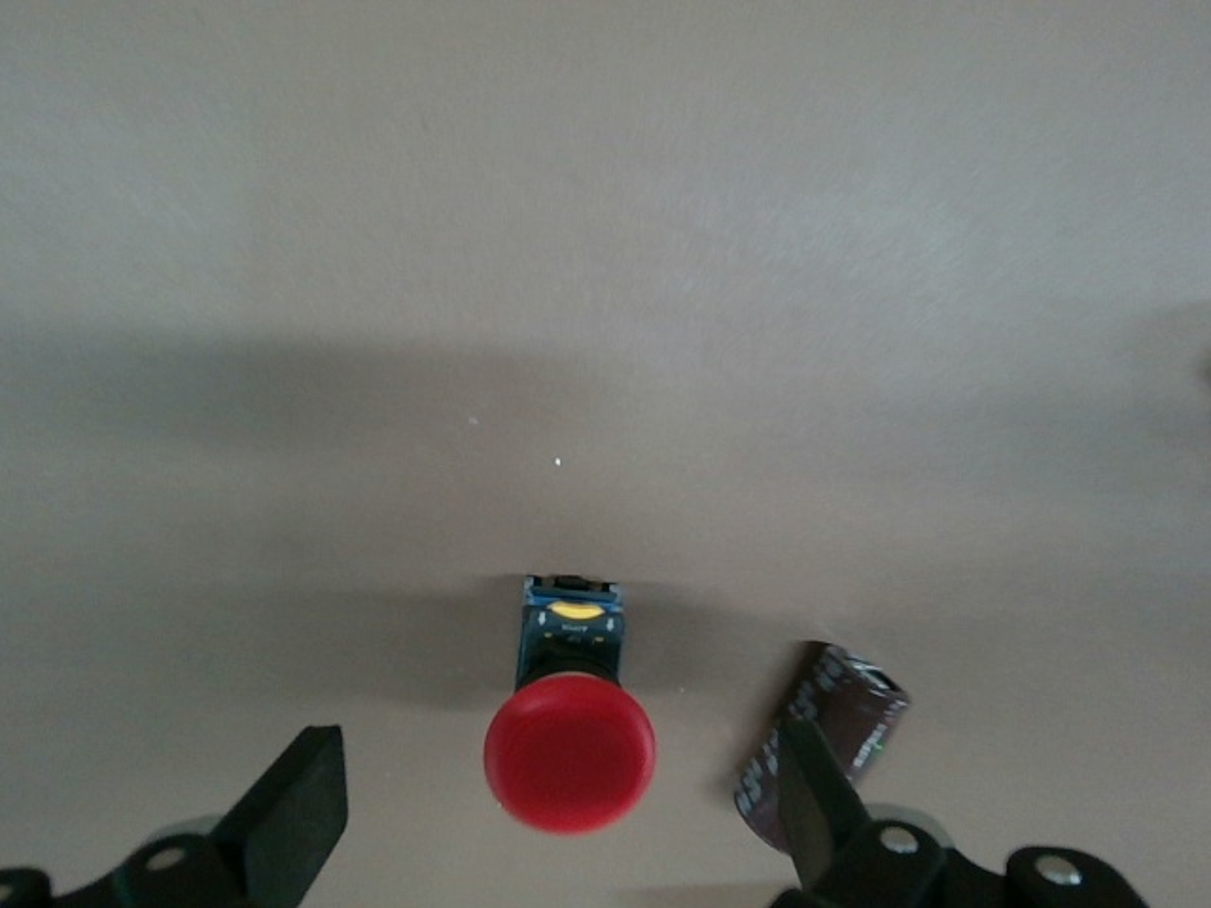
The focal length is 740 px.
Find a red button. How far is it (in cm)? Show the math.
Pixel: (570, 746)
Edges: (485, 753), (653, 753)
Size in pixels = 653 - 485 = 168 px
Physical size ~ 3.8 cm
Distance = focal length * physical size / size in pixels = 740 * 3.8 / 168 = 16.7 cm
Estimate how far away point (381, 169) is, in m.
0.20
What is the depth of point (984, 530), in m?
0.24
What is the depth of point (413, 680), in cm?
23.6
